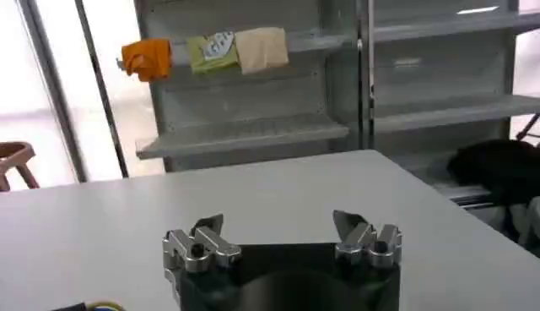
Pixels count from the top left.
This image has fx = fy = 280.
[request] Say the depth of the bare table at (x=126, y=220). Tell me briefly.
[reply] 0.4 m from the camera.
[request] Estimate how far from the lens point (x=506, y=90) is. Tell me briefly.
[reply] It's 1.5 m away.
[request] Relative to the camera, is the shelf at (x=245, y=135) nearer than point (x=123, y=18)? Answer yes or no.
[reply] yes
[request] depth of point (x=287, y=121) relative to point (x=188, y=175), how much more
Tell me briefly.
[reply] Approximately 0.8 m.
